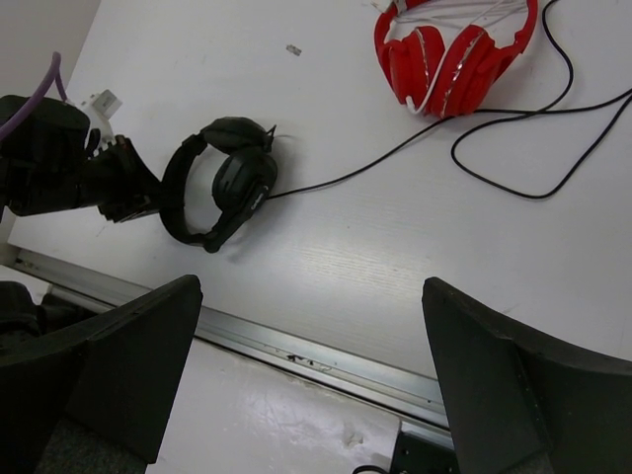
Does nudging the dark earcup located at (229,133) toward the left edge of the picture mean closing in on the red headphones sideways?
no

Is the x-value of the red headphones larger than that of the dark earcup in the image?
yes

